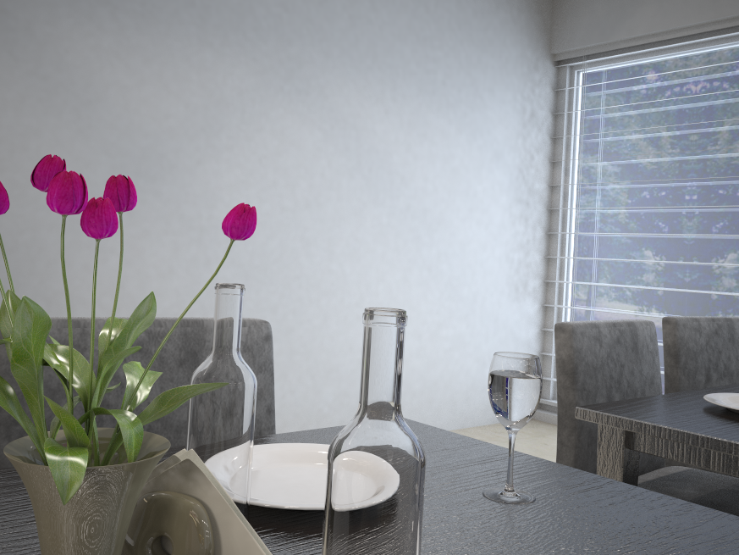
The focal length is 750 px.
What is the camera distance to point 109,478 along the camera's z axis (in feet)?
1.31

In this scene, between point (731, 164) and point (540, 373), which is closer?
point (540, 373)

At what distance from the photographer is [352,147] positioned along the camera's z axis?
3399mm

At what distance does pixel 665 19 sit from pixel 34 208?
309 centimetres

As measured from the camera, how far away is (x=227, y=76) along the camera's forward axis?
2976 millimetres

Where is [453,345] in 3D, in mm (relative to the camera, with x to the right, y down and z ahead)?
(435, 349, 3892)

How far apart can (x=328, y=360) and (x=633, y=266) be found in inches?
70.4

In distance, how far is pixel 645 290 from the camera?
3968 mm

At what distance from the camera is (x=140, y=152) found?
2.77 meters

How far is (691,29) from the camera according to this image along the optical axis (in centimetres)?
366

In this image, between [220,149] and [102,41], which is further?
[220,149]

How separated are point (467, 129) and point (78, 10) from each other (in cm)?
200

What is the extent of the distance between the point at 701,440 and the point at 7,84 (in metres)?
2.34

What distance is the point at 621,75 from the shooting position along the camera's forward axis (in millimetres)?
4099

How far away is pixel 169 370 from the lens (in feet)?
3.38

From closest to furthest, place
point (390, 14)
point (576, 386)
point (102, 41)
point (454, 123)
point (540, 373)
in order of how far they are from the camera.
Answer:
point (540, 373)
point (576, 386)
point (102, 41)
point (390, 14)
point (454, 123)

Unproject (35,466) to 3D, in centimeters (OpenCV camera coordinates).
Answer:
(-17, 9, 39)

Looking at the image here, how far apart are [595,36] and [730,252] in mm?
1381

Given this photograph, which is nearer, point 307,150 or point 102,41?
point 102,41

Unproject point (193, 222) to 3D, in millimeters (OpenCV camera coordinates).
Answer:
(-685, -215, 2925)

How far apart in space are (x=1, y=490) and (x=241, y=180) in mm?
2437

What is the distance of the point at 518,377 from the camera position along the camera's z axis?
72 cm

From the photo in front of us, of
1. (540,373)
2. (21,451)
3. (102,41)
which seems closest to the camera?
(21,451)
